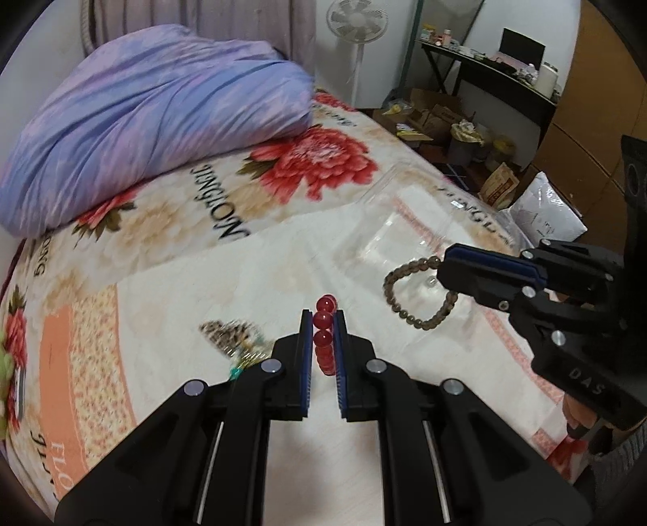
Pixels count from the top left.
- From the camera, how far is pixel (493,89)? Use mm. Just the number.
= 1149
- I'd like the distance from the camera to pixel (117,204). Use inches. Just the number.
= 14.6
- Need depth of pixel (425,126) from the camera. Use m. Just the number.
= 1.339
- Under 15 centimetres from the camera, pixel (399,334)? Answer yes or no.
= no
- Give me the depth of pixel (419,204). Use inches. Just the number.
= 15.5
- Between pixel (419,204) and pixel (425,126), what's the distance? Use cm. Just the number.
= 132.2
